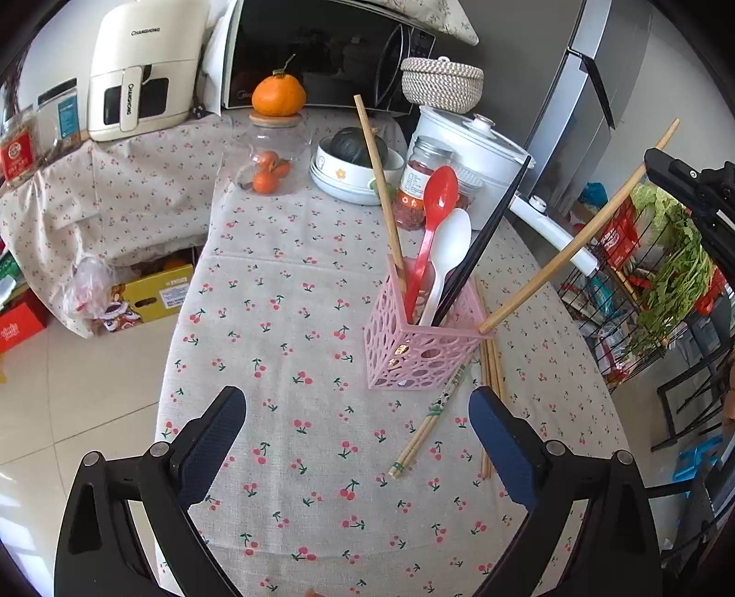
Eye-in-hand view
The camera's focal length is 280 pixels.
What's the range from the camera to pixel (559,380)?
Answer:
Approximately 31.5 centimetres
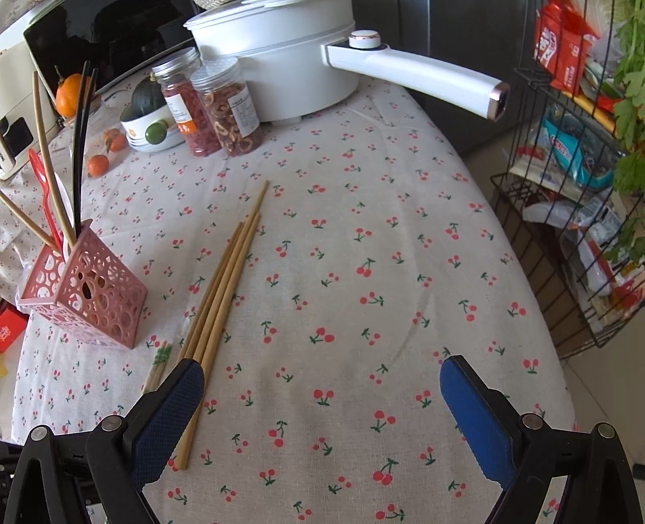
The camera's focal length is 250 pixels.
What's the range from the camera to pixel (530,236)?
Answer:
Approximately 35.7 centimetres
